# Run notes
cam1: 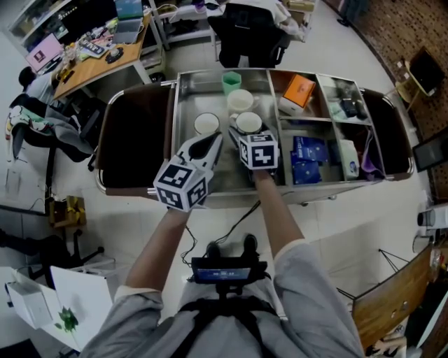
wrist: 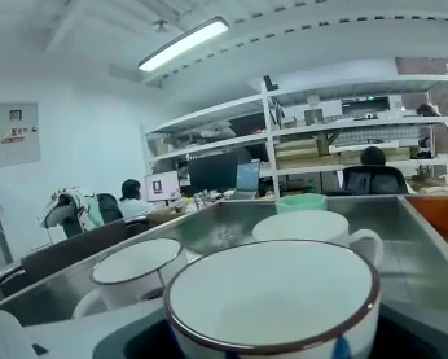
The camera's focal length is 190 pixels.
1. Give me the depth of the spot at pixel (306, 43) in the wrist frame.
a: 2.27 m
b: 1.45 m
a
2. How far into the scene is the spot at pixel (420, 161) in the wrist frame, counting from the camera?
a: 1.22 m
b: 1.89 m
a
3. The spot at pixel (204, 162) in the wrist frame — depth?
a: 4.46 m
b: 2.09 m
b
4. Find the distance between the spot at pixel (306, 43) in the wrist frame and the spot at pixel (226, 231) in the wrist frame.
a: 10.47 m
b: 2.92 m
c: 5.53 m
b
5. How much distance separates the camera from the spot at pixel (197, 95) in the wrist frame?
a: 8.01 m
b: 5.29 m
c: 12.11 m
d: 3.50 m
d
